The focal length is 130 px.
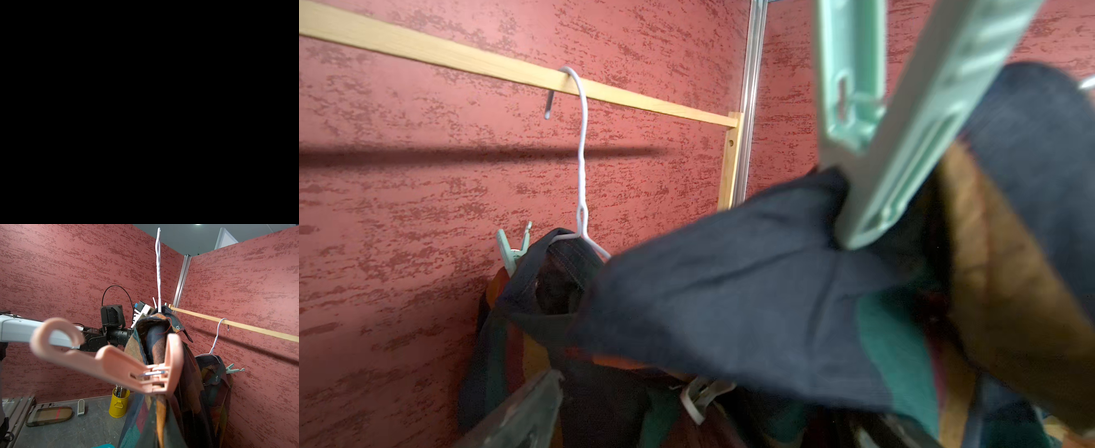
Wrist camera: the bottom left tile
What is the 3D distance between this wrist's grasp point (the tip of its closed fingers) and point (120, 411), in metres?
0.69

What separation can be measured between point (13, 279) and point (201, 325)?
86.9 centimetres

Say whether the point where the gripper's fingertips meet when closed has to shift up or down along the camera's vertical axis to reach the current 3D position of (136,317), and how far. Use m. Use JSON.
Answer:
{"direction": "up", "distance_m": 0.106}

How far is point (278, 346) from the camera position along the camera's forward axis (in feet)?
1.27

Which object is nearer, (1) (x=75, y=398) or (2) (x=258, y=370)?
(2) (x=258, y=370)

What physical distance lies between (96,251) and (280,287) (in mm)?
778

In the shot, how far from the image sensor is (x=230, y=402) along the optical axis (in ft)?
1.68

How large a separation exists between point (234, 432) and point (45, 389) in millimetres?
926

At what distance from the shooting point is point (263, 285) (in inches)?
17.21

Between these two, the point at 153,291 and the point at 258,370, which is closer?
the point at 258,370

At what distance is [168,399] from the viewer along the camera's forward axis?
82 millimetres

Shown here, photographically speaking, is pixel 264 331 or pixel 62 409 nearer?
pixel 264 331

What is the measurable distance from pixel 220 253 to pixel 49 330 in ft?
2.59

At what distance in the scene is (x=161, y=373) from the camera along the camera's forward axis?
0.08m

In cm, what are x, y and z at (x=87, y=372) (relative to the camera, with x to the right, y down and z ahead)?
(-3.1, 1.7, 6.7)

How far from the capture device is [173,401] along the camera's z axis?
8.6cm

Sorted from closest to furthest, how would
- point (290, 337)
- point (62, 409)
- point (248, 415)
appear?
point (290, 337)
point (248, 415)
point (62, 409)

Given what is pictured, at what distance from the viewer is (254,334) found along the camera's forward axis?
0.45m

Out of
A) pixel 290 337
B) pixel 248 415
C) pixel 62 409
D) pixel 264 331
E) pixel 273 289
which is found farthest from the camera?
pixel 62 409

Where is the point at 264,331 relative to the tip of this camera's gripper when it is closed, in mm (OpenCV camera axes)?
(275, -59, 193)

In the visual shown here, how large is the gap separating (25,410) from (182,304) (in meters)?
0.97

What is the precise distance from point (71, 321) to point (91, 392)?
0.44m

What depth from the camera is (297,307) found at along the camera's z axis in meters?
0.36

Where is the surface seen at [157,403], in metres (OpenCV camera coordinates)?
(0.005, 0.039, 0.078)

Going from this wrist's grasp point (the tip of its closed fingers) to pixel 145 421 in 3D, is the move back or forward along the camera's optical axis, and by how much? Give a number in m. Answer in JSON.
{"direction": "back", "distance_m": 0.024}

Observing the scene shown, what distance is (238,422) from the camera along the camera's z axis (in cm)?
47.9

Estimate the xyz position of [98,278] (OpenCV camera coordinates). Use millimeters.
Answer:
(-259, -278, 666)
